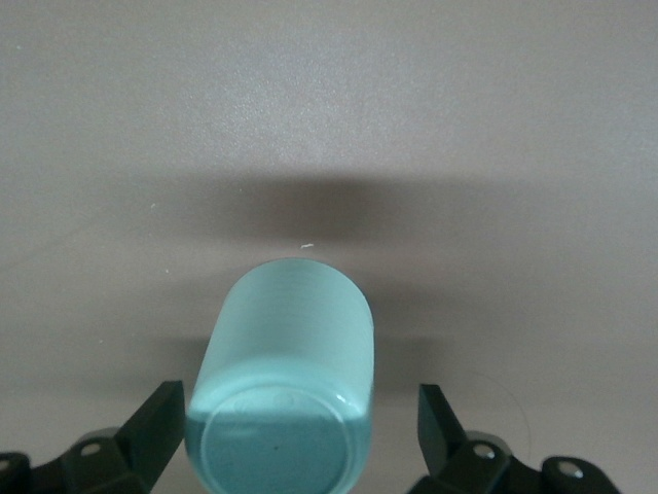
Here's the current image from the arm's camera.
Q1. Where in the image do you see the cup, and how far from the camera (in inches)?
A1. column 284, row 401, 5 inches

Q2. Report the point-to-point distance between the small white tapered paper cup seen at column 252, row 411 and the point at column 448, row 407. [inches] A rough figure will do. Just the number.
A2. Not visible

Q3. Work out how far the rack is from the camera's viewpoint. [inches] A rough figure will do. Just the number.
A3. Can't see any rack

